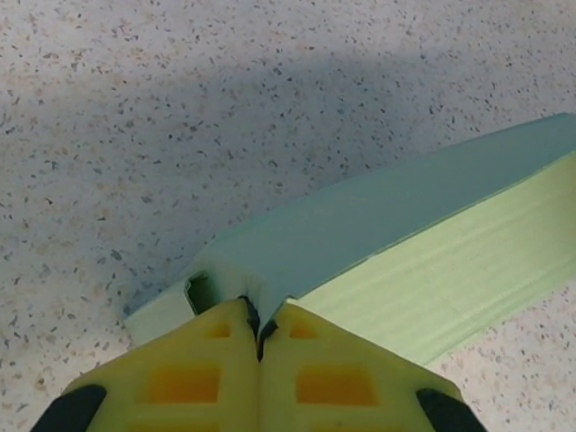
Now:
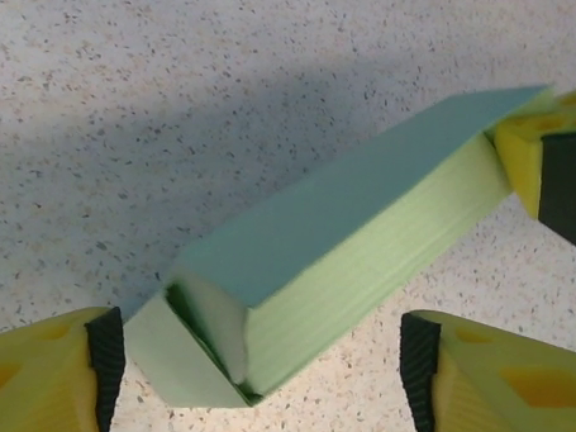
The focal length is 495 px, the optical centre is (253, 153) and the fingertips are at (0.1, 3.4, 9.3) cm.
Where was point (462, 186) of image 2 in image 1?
[568, 226]
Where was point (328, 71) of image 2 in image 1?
[391, 78]
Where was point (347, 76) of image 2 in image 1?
[412, 86]
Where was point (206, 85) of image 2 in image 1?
[254, 81]
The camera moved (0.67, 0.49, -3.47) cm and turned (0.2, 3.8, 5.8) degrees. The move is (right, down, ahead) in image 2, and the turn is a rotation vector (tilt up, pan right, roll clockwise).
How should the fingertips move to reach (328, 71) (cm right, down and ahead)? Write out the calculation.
In image 1: (391, 78)
Lens distortion: small
With the camera's turn undone = (391, 78) rotated by (-0.2, -3.8, -5.8) degrees = (348, 69)
Shift in x = 348 − 328 = 20 px
Pixels from centre = 348 − 253 = 95 px
Depth = (focal length × move right − pixels from centre × move ahead) / shift = (495 × 0.67 − 95 × (-3.47)) / 20 = (331.65 − (-329.65)) / 20 = 661.3 / 20 = 33.1 cm
Right of the camera = (x − centre x) × depth / focal length = (328 − 253) × 33.1 / 495 = 5.0 cm
Down from the camera = (y − centre y) × depth / focal length = (71 − 153) × 33.1 / 495 = -5.5 cm
Offset = (right, down, depth) − fingertips = (5.0, -5.5, 33.1) − (0.1, 3.4, 9.3) = (4.9, -8.9, 23.8) cm
Between the fingers? no
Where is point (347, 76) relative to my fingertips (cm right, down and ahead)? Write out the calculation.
In image 1: (412, 86)
Lens distortion: small
With the camera's turn undone = (412, 86) rotated by (-0.2, -3.8, -5.8) degrees = (369, 75)
Shift in x = 369 − 347 = 22 px
Pixels from centre = 369 − 253 = 116 px
Depth = (focal length × move right − pixels from centre × move ahead) / shift = (495 × 0.67 − 116 × (-3.47)) / 22 = (331.65 − (-402.52)) / 22 = 734.17 / 22 = 33.4 cm
Right of the camera = (x − centre x) × depth / focal length = (347 − 253) × 33.4 / 495 = 6.3 cm
Down from the camera = (y − centre y) × depth / focal length = (76 − 153) × 33.4 / 495 = -5.2 cm
Offset = (right, down, depth) − fingertips = (6.3, -5.2, 33.4) − (0.1, 3.4, 9.3) = (6.2, -8.6, 24.1) cm
Between the fingers? no
